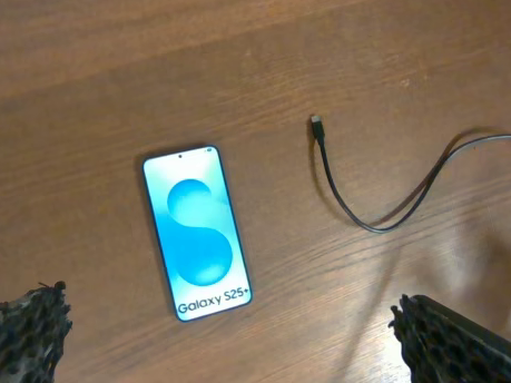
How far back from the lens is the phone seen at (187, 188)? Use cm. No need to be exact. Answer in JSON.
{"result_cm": 35}

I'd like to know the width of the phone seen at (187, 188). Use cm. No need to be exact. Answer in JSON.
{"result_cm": 7}

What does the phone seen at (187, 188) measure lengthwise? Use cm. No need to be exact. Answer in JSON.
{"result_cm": 16}

